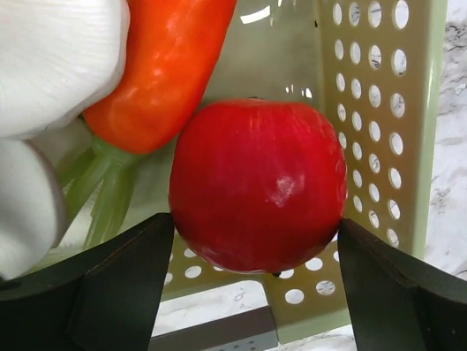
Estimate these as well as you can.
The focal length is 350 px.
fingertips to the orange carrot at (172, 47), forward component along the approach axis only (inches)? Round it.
Approx. 1 in.
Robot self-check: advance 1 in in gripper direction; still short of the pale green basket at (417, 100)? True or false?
False.
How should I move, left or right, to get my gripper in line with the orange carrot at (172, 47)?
Left.
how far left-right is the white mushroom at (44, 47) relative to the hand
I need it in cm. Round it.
6 cm left.
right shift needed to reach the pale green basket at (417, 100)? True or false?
True.
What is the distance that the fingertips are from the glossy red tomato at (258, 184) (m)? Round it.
Approx. 0.04 m.
